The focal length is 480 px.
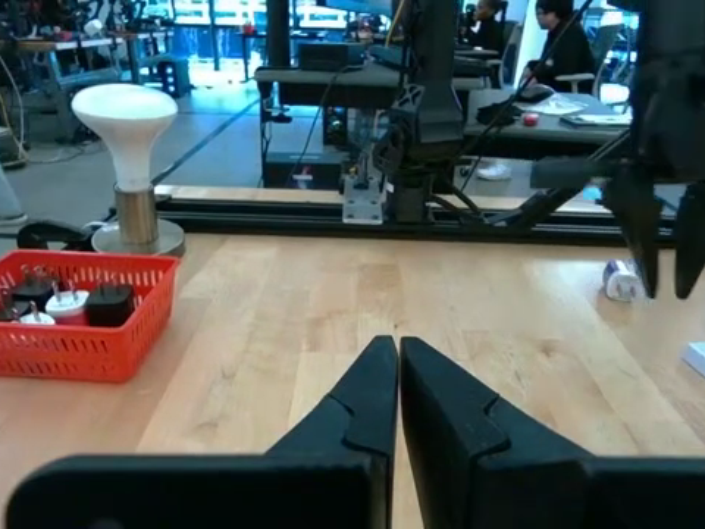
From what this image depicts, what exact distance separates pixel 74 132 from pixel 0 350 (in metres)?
4.141

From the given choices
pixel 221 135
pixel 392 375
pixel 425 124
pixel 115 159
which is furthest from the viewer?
pixel 221 135

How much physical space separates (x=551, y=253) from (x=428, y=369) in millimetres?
544

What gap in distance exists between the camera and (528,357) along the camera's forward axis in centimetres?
39.6

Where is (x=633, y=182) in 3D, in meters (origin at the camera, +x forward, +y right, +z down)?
(0.302, 0.179, -0.052)

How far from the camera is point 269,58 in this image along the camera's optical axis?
3.233 ft

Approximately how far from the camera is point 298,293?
477 millimetres

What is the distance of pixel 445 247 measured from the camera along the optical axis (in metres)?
0.582

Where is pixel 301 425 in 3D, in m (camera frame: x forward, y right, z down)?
(0.066, -0.007, 0.022)

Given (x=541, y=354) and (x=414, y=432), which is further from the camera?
(x=541, y=354)

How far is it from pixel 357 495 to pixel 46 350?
14.42 inches

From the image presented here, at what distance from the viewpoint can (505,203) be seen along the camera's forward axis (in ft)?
2.172

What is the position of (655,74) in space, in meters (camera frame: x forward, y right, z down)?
(0.290, 0.186, -0.117)

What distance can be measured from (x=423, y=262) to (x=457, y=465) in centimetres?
48.6

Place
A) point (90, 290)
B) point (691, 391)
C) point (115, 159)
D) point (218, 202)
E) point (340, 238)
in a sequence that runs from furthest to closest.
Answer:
point (218, 202), point (340, 238), point (115, 159), point (90, 290), point (691, 391)

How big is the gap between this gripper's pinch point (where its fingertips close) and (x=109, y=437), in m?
0.275

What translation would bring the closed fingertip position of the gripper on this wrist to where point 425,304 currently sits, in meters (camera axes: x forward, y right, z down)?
(0.355, 0.061, 0.019)

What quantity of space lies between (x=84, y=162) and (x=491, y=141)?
140.77 inches

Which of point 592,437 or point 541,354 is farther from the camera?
point 541,354

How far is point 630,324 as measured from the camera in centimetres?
44.8

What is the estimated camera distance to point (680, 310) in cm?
47.1

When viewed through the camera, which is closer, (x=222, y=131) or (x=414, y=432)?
(x=414, y=432)

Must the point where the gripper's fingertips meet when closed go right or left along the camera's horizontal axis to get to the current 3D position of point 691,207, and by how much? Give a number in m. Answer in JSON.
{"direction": "right", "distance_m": 0.218}

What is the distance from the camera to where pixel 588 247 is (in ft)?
1.957

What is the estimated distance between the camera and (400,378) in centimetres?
9.0

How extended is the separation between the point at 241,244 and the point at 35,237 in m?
0.216

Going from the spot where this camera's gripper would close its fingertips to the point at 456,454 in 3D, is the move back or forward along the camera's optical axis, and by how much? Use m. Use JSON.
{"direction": "back", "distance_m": 0.043}
